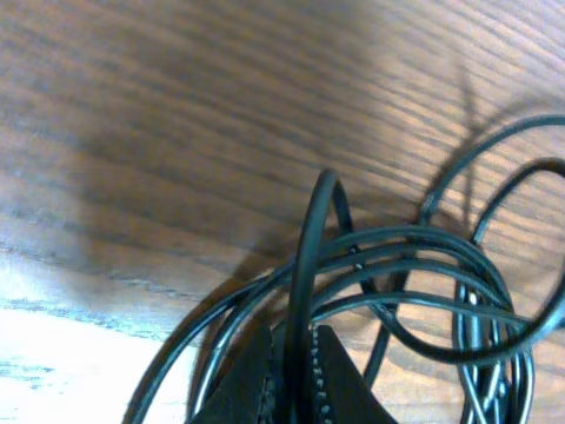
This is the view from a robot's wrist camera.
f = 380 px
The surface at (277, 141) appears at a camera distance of 0.129 metres.
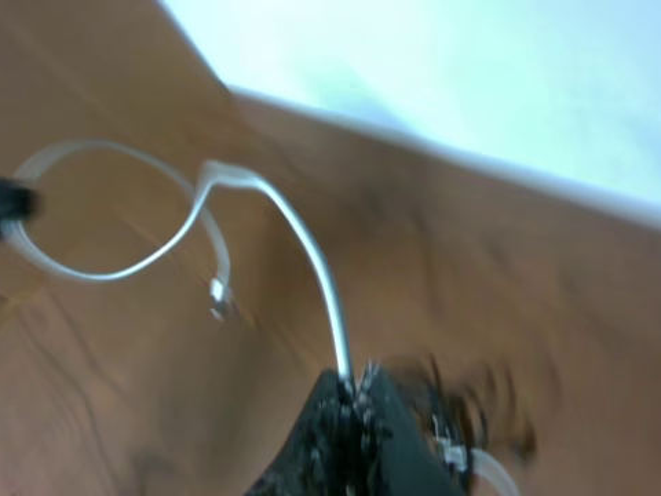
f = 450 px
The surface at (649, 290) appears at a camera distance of 0.427 metres.
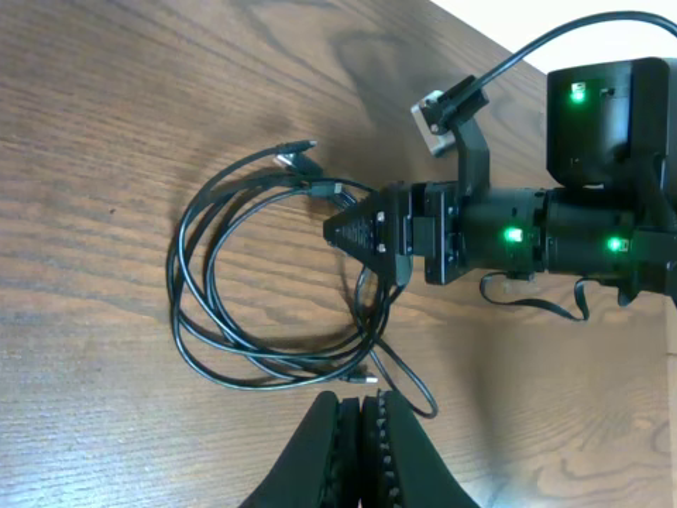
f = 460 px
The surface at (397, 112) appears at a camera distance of 0.455 metres.
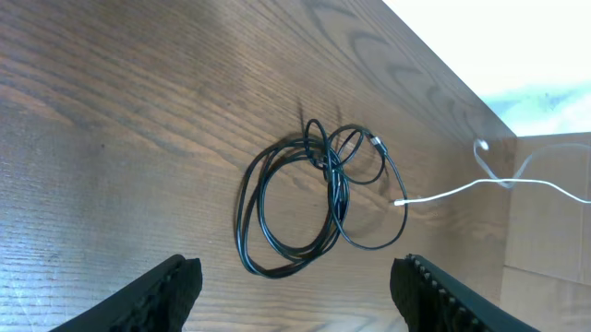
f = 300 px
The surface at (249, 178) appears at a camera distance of 0.358 metres.
